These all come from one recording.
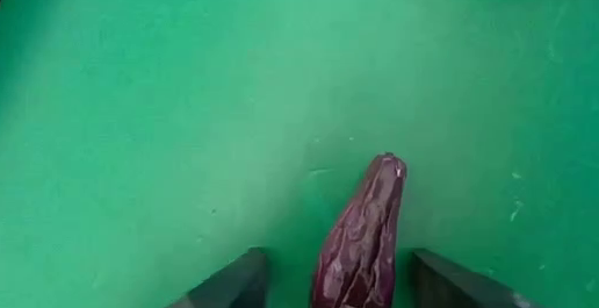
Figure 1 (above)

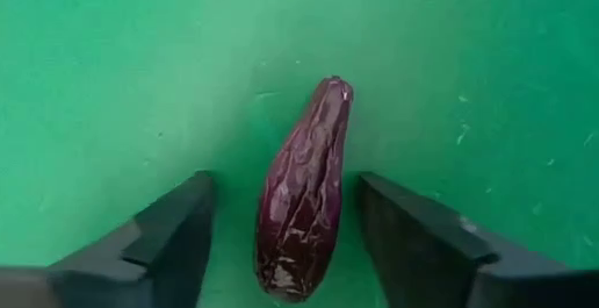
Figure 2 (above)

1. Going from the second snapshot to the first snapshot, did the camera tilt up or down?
up
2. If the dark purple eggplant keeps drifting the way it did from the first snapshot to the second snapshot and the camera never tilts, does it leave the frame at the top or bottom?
top
